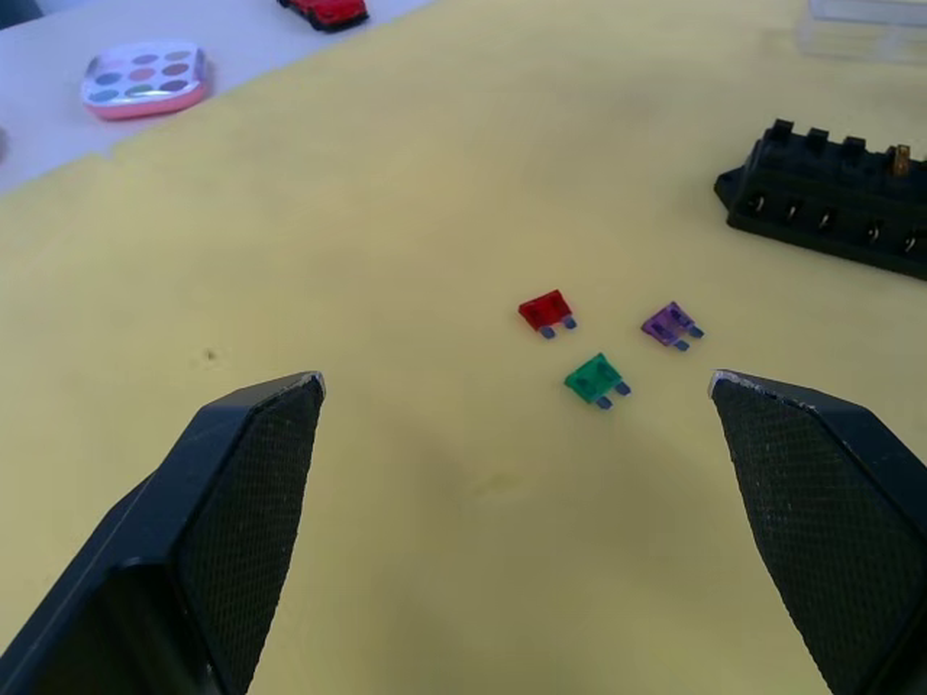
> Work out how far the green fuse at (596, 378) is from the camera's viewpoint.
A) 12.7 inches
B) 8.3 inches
B
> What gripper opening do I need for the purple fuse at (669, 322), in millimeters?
18 millimeters
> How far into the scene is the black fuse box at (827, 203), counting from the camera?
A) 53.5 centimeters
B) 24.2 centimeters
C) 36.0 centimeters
B
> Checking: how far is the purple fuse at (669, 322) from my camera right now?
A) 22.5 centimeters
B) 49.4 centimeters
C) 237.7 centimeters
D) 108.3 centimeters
A
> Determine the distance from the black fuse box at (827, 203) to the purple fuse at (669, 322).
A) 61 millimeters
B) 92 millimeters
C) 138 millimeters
B
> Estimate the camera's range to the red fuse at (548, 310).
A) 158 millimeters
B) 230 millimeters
B
